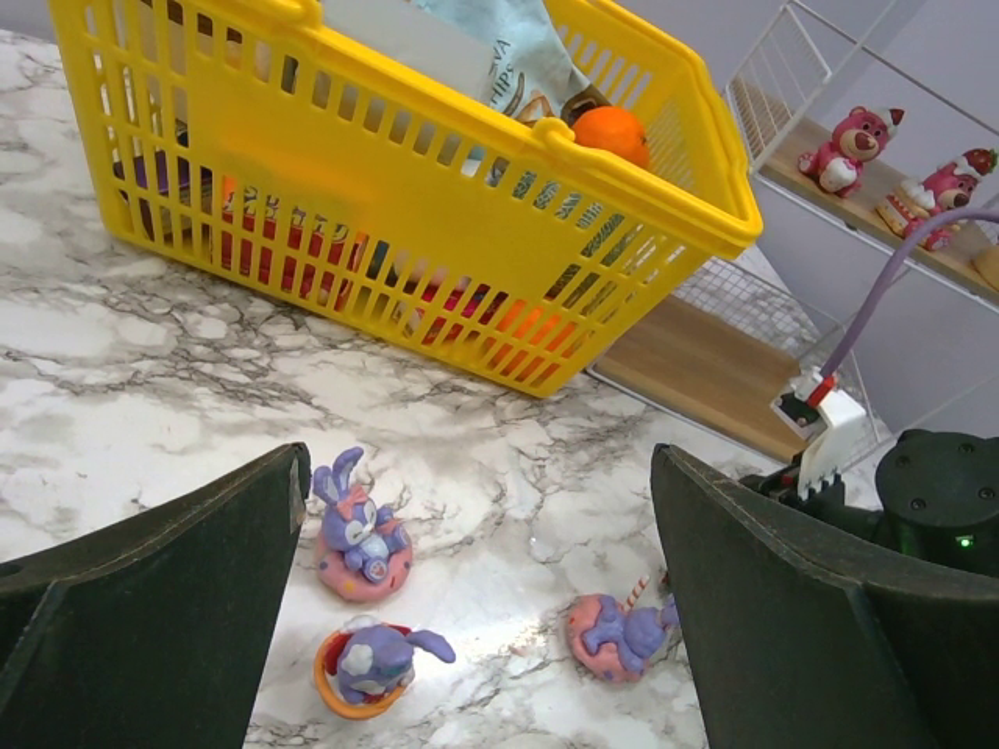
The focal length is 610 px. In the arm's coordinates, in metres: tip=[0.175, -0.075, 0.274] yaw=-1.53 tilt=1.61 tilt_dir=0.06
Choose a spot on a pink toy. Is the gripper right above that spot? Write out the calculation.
Pink toy: at (862, 136)
Going straight down, the gripper lands at: (294, 715)
Offset right in the image ~ 0.275 m
Offset up in the image ~ 0.335 m
Image right, in the arm's axes = (cos(yaw), sin(yaw)) = (cos(-1.53), sin(-1.53)) = (0.041, -0.999)
Image up, in the arm's axes = (-sin(yaw), cos(yaw)) = (0.999, 0.041)
Move = offset right * image right + offset up * image up = 0.275 * (0.041, -0.999) + 0.335 * (0.999, 0.041) = (0.346, -0.261) m
Goal = tip + move = (0.175, -0.075) + (0.346, -0.261) = (0.521, -0.336) m
Length of the move = sqrt(0.346**2 + (-0.261)**2) = 0.433 m
Lined up (within 0.02 m)? 0.433 >= 0.02, so no
